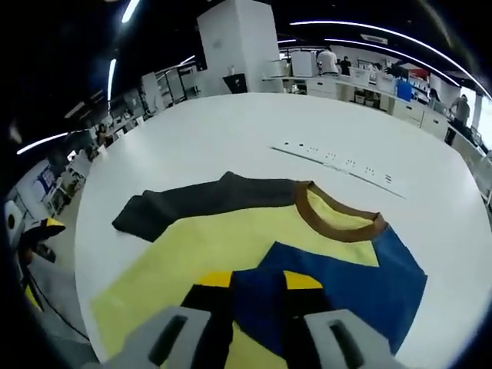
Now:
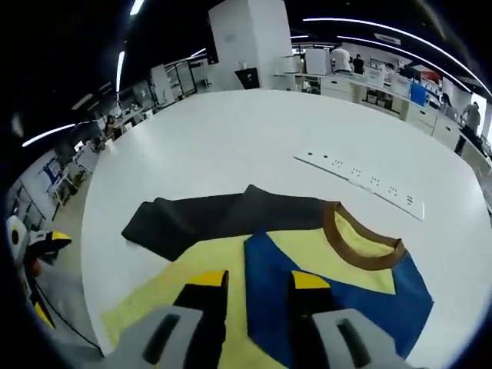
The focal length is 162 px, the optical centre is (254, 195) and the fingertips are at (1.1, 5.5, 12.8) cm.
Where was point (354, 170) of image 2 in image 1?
[329, 154]
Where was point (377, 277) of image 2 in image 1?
[356, 249]
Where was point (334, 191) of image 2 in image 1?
[308, 173]
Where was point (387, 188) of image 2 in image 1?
[363, 169]
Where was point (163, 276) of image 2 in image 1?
[146, 256]
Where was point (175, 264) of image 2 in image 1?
[156, 244]
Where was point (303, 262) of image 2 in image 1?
[277, 236]
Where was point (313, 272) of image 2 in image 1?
[287, 245]
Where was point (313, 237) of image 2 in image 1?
[286, 212]
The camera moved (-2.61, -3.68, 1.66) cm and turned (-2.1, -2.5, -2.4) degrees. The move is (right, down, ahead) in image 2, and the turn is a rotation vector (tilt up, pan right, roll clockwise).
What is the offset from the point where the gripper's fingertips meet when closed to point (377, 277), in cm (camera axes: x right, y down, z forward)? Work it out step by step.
Match in image 1: (356, 249)
Lens distortion: too large to triangulate
Depth by eye ≈ 13.6 cm
Right of the camera ≈ 15.2 cm
Down from the camera ≈ 10.1 cm
Offset = (right, down, depth) - fingertips = (15.2, 10.1, 13.6) - (1.1, 5.5, 12.8) = (14.1, 4.6, 0.8) cm
Would closing now pinch that exact spot? no
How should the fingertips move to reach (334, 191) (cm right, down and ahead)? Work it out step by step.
Match in image 1: (308, 173)
Lens distortion: small
With the camera's turn undone = (308, 173) rotated by (2.1, 2.5, 2.4) degrees = (317, 169)
Disparity in y = 169 - 191 = -22 px
Pixels from centre = 169 - 195 = -26 px
Depth = (focal length * move down - pixels from centre * move ahead) / disparity = (162 * (-3.68) - (-26) * 1.66) / (-22) = (-596.16 - (-43.16)) / (-22) = -553 / (-22) = 25.1 cm
Right of the camera ≈ 13.7 cm
Down from the camera ≈ -0.8 cm
Offset = (right, down, depth) - fingertips = (13.7, -0.8, 25.1) - (1.1, 5.5, 12.8) = (12.6, -6.3, 12.3) cm
Would closing now pinch that exact spot? no
